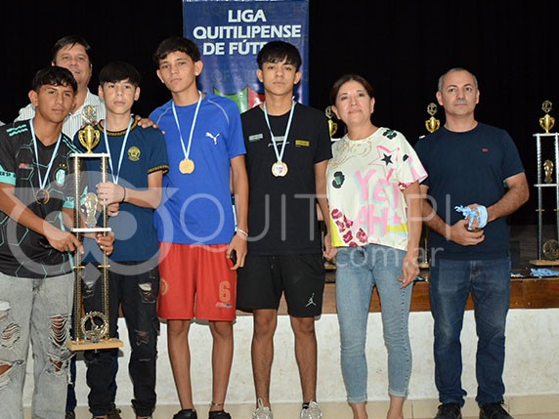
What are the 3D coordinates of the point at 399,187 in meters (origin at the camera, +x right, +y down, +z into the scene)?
(0.46, -0.09, 3.03)

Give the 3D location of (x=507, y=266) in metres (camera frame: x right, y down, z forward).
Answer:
(0.94, 0.24, 3.24)

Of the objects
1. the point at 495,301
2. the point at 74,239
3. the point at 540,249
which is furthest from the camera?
the point at 540,249

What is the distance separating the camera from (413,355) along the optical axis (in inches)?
136

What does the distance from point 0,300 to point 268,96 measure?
4.19ft

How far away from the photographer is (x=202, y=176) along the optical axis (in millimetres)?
2919

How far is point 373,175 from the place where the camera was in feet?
9.84

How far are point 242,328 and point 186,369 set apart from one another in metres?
0.46

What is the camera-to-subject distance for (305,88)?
594 centimetres

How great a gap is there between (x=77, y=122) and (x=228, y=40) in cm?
281

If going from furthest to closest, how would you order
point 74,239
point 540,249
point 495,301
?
point 540,249 > point 495,301 > point 74,239

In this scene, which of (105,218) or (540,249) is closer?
(105,218)

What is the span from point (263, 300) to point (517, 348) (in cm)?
125

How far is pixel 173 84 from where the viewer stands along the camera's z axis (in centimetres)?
296

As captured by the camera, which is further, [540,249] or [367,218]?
[540,249]

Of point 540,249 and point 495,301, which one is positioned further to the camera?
point 540,249

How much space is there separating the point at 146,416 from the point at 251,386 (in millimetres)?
592

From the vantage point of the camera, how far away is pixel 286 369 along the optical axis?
3.40 m

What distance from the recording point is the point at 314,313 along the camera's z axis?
9.81 ft

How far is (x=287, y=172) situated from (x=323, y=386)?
40.9 inches

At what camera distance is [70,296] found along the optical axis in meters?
2.81

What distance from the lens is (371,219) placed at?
9.83 ft

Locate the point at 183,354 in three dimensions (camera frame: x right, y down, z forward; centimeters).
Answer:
(-38, 57, 300)
